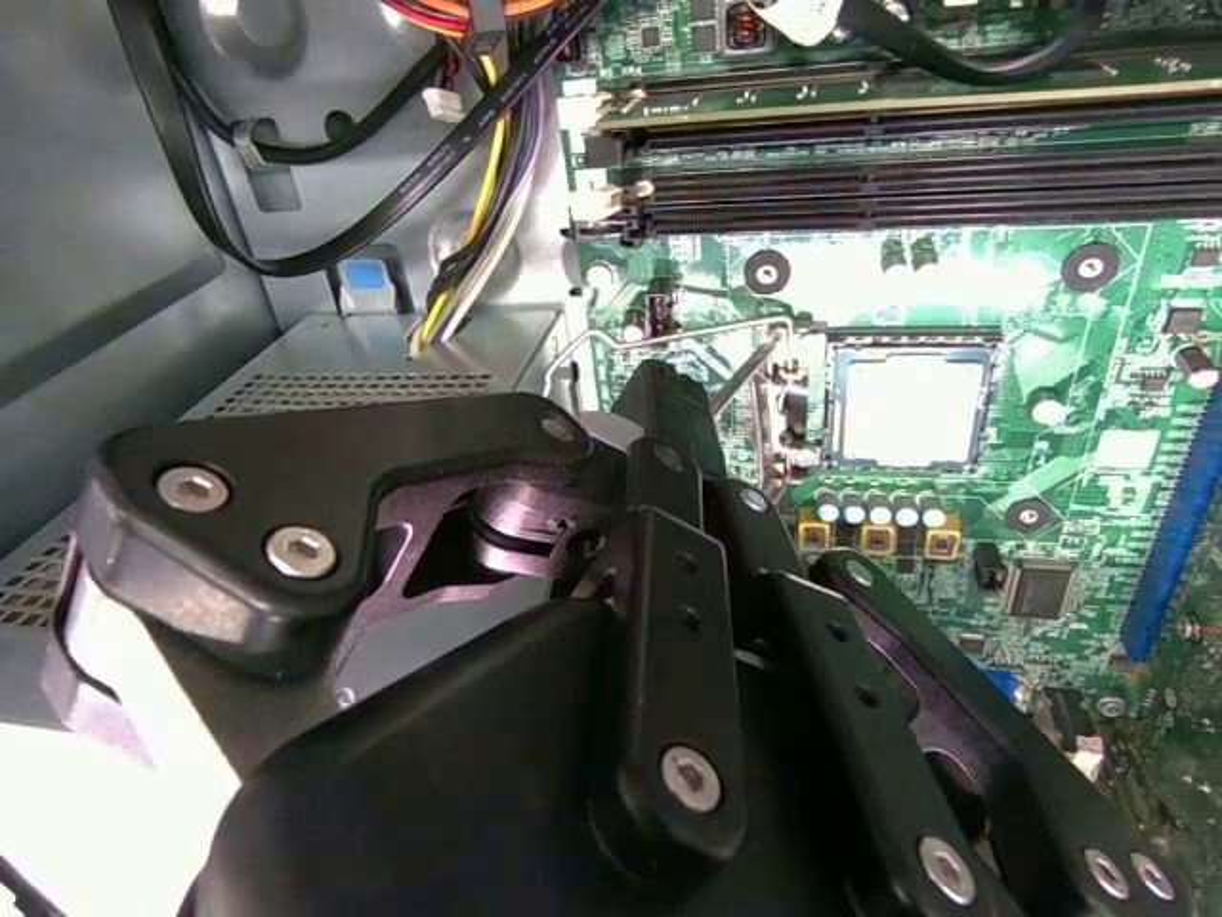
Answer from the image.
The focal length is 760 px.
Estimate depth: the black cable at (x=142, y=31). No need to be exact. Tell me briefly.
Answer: I'd say 133 mm.
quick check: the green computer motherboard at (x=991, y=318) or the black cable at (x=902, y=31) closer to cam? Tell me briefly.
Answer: The black cable is the nearer one.
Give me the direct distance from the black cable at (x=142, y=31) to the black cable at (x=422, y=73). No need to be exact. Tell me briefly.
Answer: 70 mm or so.
